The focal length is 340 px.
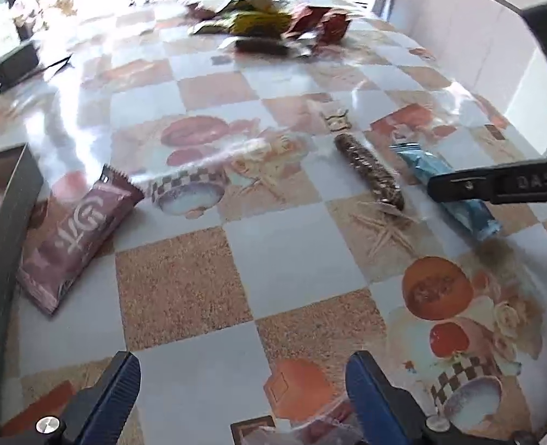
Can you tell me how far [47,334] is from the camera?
140mm

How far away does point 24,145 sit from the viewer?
184 mm

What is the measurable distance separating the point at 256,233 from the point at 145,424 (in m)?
0.117

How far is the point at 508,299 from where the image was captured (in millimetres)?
174

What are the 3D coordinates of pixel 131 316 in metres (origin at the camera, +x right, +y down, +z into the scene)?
(-0.071, 0.046, 0.153)

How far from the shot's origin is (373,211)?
0.685ft

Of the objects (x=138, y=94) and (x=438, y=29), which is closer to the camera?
(x=138, y=94)

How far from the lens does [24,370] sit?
0.126 m

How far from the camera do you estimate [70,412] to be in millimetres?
65

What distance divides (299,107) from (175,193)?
5.41 inches

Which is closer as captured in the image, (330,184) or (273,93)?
(330,184)

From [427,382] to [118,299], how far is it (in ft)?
0.540

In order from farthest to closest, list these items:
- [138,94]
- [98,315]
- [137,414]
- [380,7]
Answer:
1. [380,7]
2. [138,94]
3. [98,315]
4. [137,414]

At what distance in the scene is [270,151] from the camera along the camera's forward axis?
0.235 meters

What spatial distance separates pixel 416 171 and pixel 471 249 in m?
0.067

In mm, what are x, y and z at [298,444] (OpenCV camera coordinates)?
(13, 94, 120)

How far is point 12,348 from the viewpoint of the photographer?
0.131 m

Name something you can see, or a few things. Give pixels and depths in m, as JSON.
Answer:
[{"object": "box", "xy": [0, 236], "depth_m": 0.144}, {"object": "purple snack packet", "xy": [76, 242], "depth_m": 0.164}]
